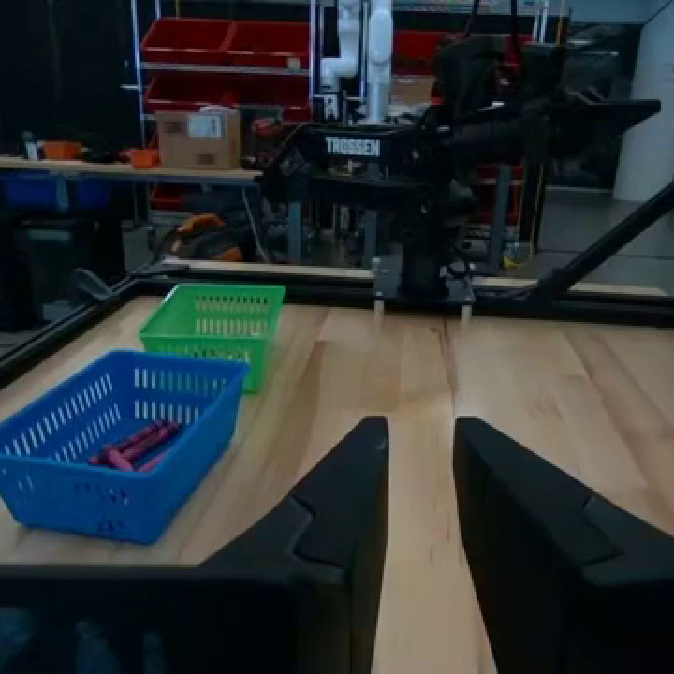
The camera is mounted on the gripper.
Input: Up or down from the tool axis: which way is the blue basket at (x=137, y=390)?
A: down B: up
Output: A
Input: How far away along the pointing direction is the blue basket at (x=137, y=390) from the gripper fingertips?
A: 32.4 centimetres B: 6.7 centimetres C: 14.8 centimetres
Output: A
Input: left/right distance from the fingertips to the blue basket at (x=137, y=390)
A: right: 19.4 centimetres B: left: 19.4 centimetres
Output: B
